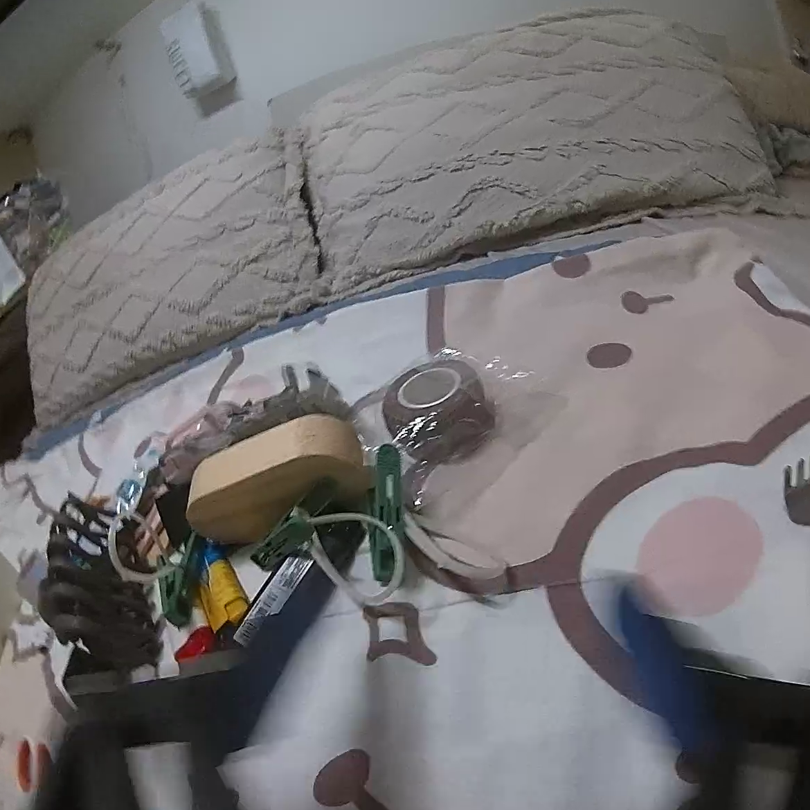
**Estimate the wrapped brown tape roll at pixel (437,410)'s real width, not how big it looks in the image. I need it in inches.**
1.8 in

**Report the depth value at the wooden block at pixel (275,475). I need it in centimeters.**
15.9 cm

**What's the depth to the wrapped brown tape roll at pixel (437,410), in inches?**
7.0 in

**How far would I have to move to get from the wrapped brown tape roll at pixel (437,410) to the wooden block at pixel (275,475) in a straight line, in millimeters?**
72 mm

